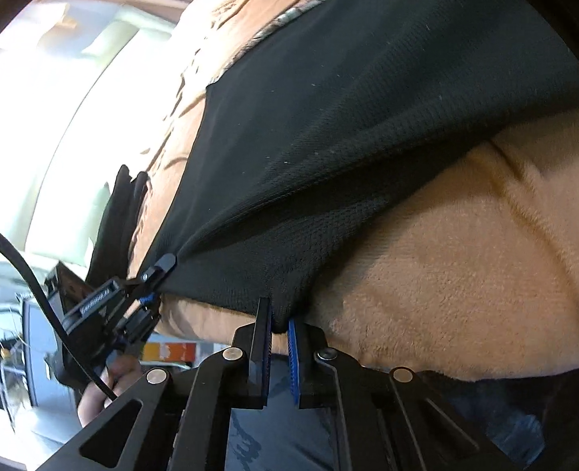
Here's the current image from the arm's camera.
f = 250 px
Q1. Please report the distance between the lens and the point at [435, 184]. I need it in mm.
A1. 93 mm

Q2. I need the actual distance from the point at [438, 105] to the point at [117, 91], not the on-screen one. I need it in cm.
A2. 148.2 cm

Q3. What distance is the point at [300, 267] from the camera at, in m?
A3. 0.119 m

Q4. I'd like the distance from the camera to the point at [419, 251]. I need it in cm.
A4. 9.5 cm

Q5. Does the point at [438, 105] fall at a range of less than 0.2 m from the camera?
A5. yes

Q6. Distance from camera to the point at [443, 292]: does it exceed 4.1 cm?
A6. yes

